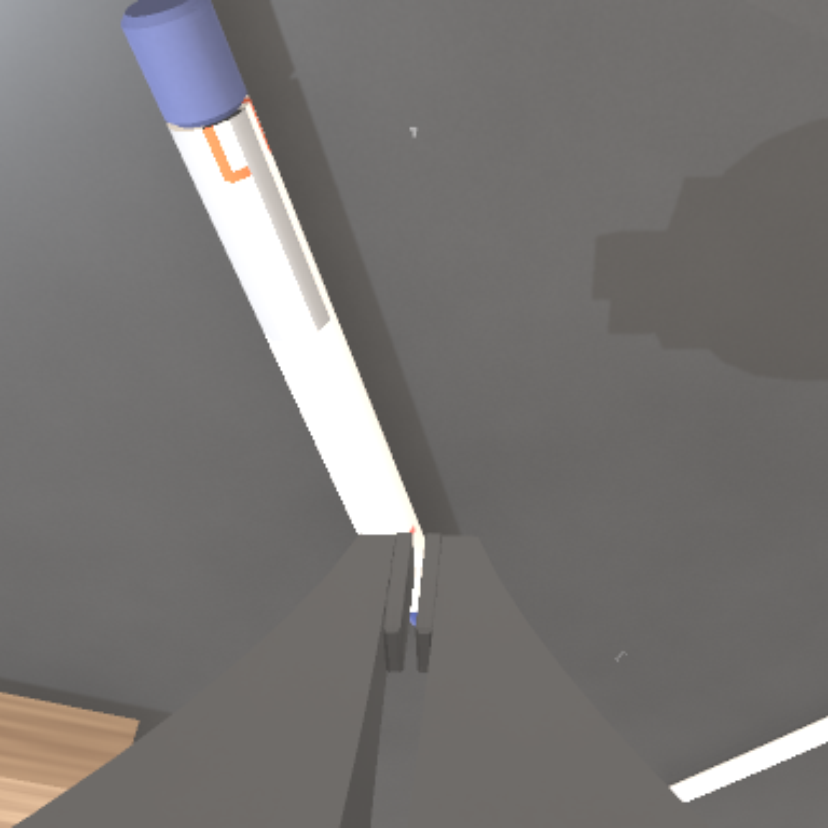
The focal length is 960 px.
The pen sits 4.6 centimetres from the gripper's fingertips.
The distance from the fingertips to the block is 14.1 centimetres.
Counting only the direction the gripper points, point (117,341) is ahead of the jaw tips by 4.2 centimetres.
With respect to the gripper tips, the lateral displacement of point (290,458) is 2.9 centimetres to the left.
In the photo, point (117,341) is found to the left of the gripper.
